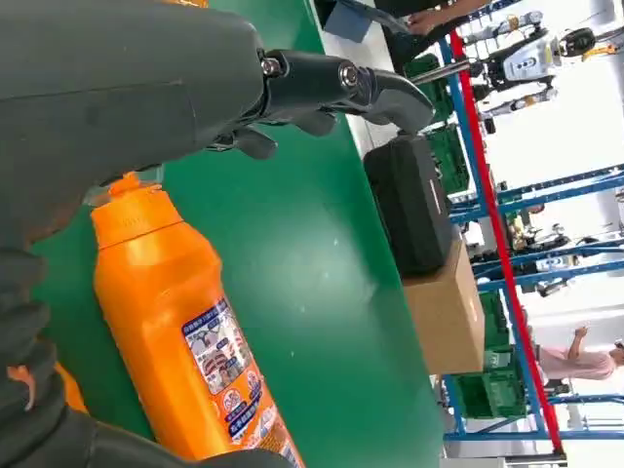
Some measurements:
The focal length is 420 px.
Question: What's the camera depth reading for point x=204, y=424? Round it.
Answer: 26 cm

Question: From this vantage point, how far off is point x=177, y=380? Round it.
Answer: 26 cm

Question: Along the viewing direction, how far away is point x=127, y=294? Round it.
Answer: 25 cm

